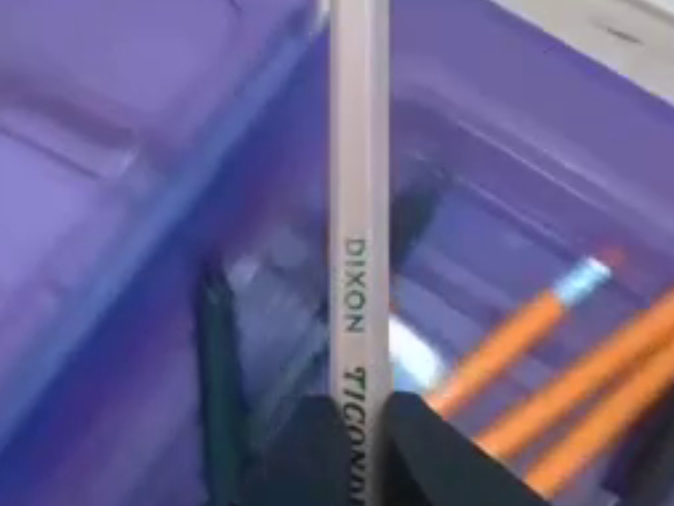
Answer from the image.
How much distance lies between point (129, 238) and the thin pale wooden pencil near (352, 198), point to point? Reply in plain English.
It's about 9.3 cm.
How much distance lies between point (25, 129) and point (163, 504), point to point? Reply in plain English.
It's about 10.4 cm.
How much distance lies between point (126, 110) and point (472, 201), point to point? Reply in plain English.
It's about 9.1 cm.
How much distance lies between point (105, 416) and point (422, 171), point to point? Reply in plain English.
It's about 9.9 cm.
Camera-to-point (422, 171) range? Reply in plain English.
It's roughly 22.2 cm from the lens.
